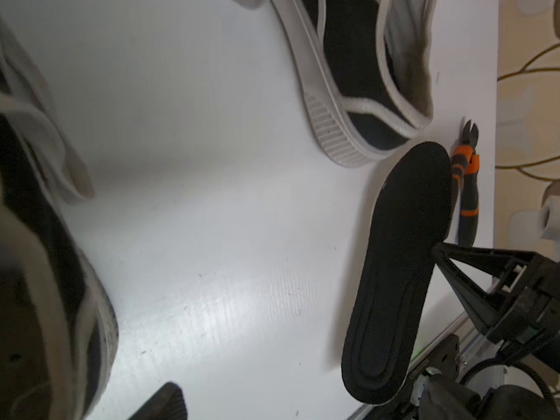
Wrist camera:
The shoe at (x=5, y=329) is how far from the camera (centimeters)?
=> 12.3 cm
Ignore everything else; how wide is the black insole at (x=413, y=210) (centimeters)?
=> 7.0 cm
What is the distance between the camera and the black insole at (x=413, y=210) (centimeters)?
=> 28.4 cm
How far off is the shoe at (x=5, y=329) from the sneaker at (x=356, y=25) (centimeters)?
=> 22.0 cm
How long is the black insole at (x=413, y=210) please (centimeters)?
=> 24.6 cm
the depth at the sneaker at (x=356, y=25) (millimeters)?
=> 160 mm
